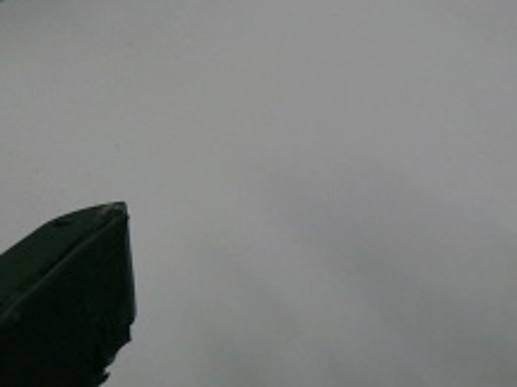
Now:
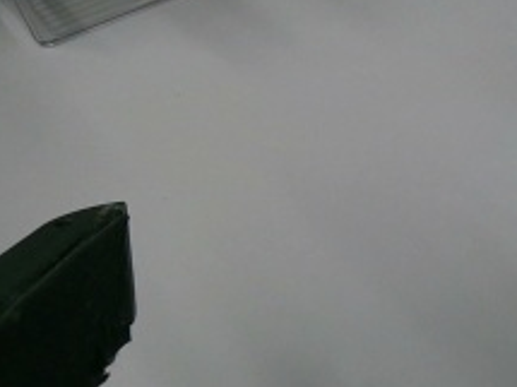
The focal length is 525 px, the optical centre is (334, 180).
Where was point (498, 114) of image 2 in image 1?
[466, 51]
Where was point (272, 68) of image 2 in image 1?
[228, 18]
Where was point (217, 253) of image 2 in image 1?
[171, 199]
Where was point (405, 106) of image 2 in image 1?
[368, 48]
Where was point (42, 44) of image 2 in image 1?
out of view
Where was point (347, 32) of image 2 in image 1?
out of view
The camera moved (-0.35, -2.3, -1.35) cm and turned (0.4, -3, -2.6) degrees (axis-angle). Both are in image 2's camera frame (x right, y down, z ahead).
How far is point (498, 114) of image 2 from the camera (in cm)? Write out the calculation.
Match in image 1: (466, 51)
Lens distortion: small
With the camera's turn undone = (466, 51) rotated by (-0.4, 3, 2.6) degrees = (501, 60)
Disparity in y = 60 − 114 = -54 px
Pixels from centre = 60 − 180 = -120 px
Depth = (focal length × move down − pixels from centre × move ahead) / disparity = (525 × (-2.3) − (-120) × (-1.35)) / (-54) = (-1207.5 − 162) / (-54) = -1369.5 / (-54) = 25.4 cm
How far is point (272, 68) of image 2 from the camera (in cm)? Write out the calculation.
Match in image 1: (228, 18)
Lens distortion: small
With the camera's turn undone = (228, 18) rotated by (-0.4, 3, 2.6) degrees = (264, 19)
Disparity in y = 19 − 68 = -49 px
Pixels from centre = 19 − 180 = -161 px
Depth = (focal length × move down − pixels from centre × move ahead) / disparity = (525 × (-2.3) − (-161) × (-1.35)) / (-49) = (-1207.5 − 217.35) / (-49) = -1424.85 / (-49) = 29.1 cm
